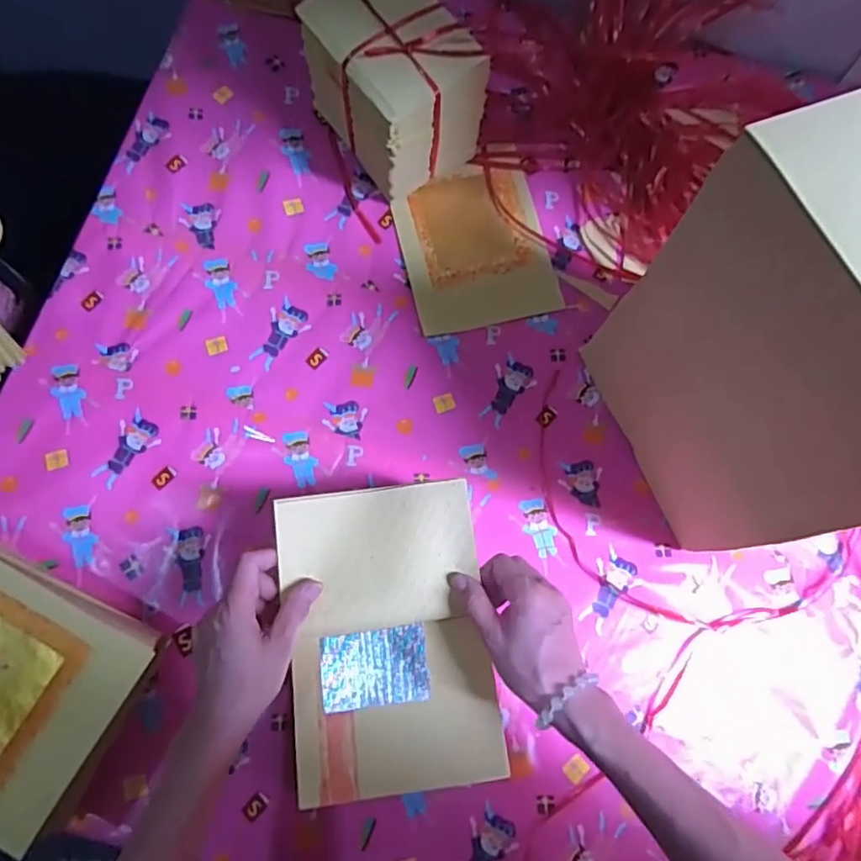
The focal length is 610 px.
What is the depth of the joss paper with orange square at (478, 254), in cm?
67.2
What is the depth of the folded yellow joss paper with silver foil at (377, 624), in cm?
48.1
